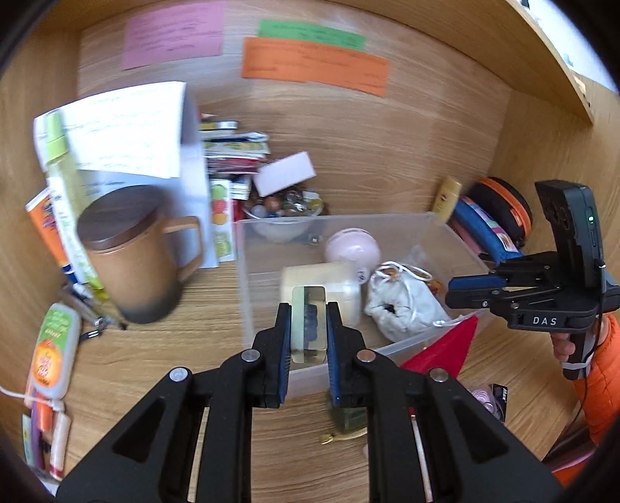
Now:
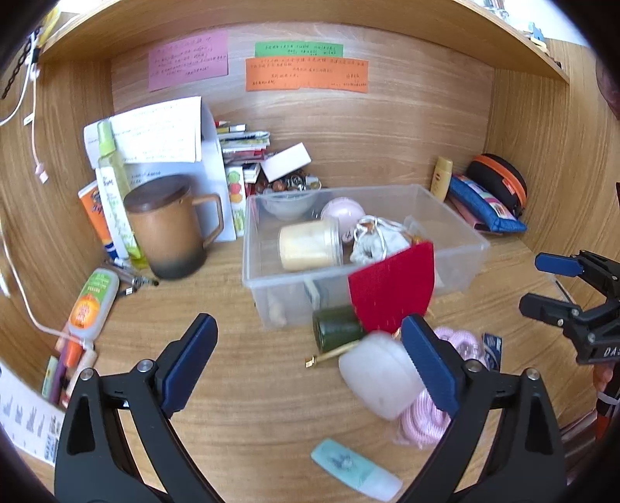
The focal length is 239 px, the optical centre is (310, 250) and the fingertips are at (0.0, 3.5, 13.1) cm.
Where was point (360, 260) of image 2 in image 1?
[378, 313]
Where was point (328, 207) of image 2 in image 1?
[337, 239]
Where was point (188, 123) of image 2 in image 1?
[163, 119]
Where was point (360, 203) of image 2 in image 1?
[373, 235]
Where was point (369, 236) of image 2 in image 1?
[392, 286]
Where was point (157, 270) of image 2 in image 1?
[125, 312]
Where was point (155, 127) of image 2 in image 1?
[117, 124]
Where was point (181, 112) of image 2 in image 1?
[156, 102]
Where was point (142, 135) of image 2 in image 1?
[100, 133]
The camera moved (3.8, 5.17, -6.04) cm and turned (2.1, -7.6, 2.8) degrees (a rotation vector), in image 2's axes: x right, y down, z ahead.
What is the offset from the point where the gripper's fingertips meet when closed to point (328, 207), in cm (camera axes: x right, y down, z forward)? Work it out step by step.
Same point in image 1: (337, 239)
Lens distortion: small
Corrected for the turn = (337, 239) rotated by (-2.1, 7.6, -2.8) degrees = (369, 245)
Shift in x = 369 - 328 = 41 px
Pixels from centre = 369 - 310 = 59 px
Depth = (focal length * move right - pixels from centre * move ahead) / shift = (239 * 3.8 - 59 * (-6.04)) / 41 = (908.2 - (-356.36)) / 41 = 1264.56 / 41 = 30.8 cm
Right of the camera = (x - centre x) * depth / focal length = (328 - 310) * 30.8 / 239 = 2.3 cm
Down from the camera = (y - centre y) * depth / focal length = (207 - 250) * 30.8 / 239 = -5.5 cm
From the fingertips = (right, down, depth) - fingertips = (2.3, -5.5, 30.8) - (0.0, 3.5, 13.1) = (2.3, -9.0, 17.7) cm
Between the fingers? no
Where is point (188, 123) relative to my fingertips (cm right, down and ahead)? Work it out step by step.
Same point in image 1: (163, 119)
Lens distortion: too large to triangulate
Depth by eye ~ 19.4 cm
Right of the camera ~ -12.4 cm
Down from the camera ~ -12.9 cm
From the fingertips = (right, down, depth) - fingertips = (-12.4, -12.9, 19.4) - (0.0, 3.5, 13.1) = (-12.4, -16.4, 6.3) cm
Between the fingers? no
